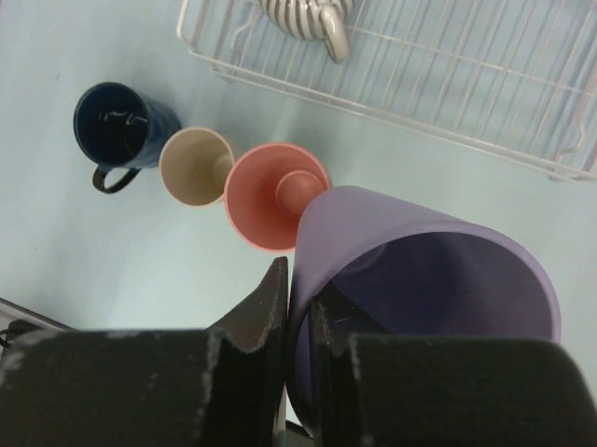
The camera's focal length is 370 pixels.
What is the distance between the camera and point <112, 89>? From the viewpoint of this photo, point <112, 89> is 384 millimetres away.
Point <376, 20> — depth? The camera sees point <376, 20> at a depth of 407 millimetres.
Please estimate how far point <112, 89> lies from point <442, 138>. Point <442, 138> lies at a distance from point <112, 89> of about 364 millimetres.
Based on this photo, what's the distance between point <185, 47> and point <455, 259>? The vector from point <185, 47> to point <455, 259> has a length of 423 millimetres.
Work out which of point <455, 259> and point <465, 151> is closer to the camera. Of the two, point <455, 259> and point <465, 151>, the one nearest the camera is point <455, 259>.
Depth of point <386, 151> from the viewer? The depth of point <386, 151> is 422 millimetres.
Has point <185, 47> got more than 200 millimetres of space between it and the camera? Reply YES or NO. YES
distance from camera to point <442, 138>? Point <442, 138> lies at roughly 410 millimetres from the camera.
